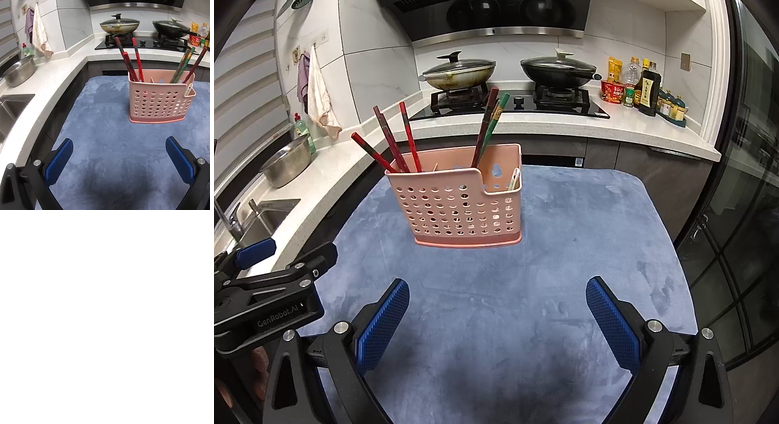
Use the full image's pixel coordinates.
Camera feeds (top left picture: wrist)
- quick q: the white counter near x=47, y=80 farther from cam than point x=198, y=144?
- Yes.
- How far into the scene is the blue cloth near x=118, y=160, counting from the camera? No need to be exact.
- 26 centimetres.
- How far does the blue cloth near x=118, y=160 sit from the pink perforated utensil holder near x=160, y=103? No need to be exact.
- 18 centimetres.
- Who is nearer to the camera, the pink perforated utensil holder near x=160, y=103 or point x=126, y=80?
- The pink perforated utensil holder near x=160, y=103.
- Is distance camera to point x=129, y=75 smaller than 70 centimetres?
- Yes.
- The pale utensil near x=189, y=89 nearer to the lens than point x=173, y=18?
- Yes.
